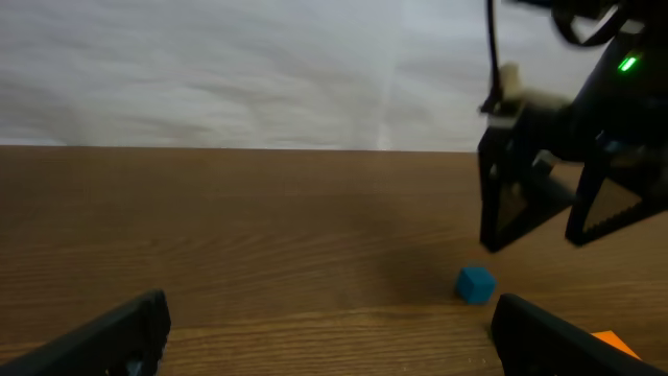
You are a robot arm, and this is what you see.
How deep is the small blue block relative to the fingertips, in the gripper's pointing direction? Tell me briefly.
About 200 mm along the axis.
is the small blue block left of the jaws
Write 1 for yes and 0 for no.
0
